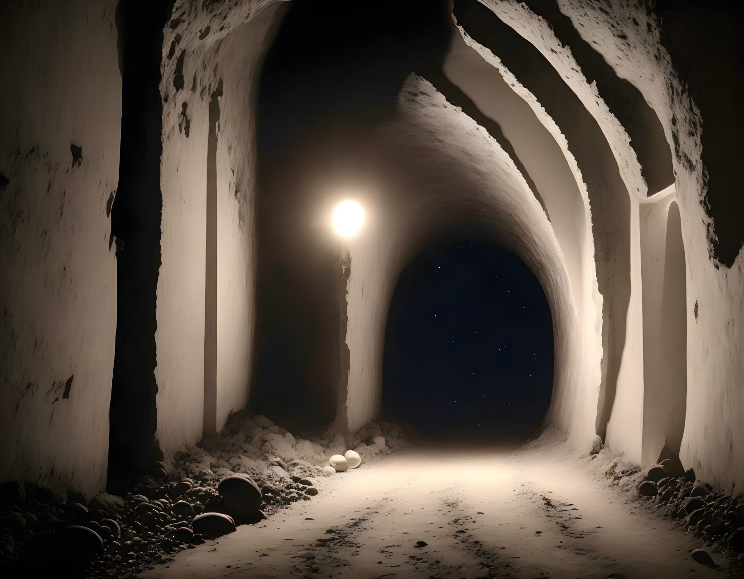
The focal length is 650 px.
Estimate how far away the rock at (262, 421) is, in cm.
634.4
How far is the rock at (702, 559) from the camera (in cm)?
296.7
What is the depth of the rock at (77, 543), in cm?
290.8
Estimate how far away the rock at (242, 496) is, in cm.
401.6
